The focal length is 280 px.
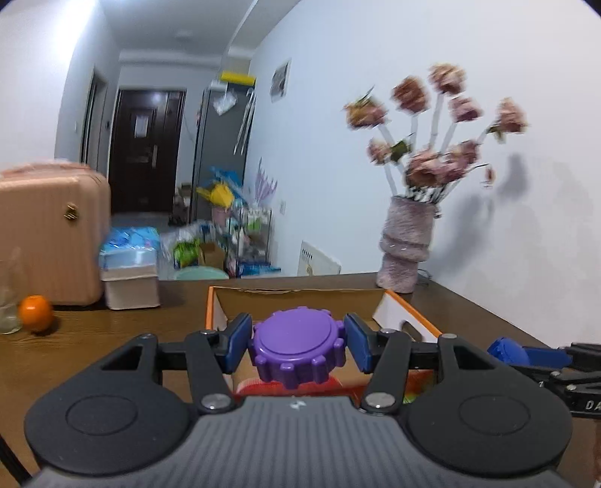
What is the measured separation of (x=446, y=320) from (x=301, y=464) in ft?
2.121

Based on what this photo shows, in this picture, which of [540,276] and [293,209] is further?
[293,209]

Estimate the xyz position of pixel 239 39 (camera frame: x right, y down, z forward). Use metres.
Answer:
(-0.767, -2.634, 2.719)

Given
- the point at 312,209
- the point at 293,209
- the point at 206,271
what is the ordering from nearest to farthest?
the point at 312,209
the point at 293,209
the point at 206,271

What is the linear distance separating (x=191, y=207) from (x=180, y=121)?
80.39 inches

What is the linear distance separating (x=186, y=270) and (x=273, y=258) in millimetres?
690

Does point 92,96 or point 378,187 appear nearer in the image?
point 378,187

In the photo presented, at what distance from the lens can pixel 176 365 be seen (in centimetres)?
9.3

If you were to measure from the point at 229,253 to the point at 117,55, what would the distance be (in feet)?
12.213

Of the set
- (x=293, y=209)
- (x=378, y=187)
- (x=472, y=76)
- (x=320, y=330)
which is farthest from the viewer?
(x=293, y=209)

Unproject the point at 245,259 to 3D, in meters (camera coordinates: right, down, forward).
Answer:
(-0.427, 0.073, 2.170)

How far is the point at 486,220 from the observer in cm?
65.9

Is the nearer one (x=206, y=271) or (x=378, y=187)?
(x=378, y=187)

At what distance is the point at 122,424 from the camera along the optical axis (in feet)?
0.140

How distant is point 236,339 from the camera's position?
116mm

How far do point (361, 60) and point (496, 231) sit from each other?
104.2cm

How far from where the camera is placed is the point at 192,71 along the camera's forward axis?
3.708m

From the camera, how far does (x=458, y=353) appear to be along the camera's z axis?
0.085 metres

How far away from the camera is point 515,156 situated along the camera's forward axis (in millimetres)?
549

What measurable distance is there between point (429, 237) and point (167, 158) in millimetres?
4503

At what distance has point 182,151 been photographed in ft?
13.622

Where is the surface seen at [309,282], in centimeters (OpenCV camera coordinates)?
(2.2, 7.8, 69.5)

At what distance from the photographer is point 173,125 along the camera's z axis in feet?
12.943
